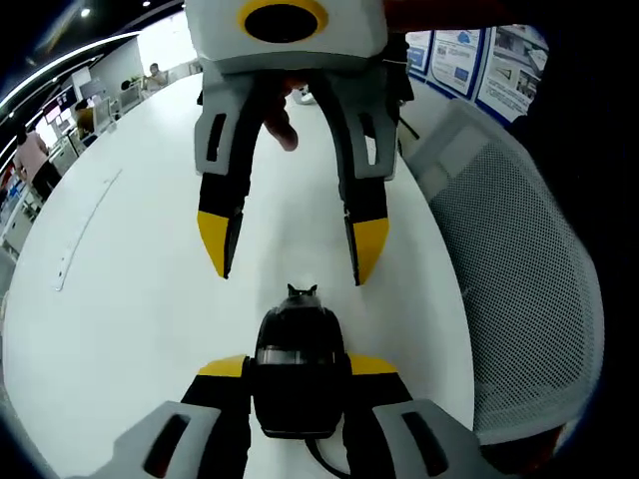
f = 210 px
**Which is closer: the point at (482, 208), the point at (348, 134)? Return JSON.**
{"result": "point at (348, 134)"}

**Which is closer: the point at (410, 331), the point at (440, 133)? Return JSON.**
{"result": "point at (410, 331)"}

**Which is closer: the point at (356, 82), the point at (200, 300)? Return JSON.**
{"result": "point at (356, 82)"}

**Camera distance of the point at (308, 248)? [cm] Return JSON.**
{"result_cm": 20.9}

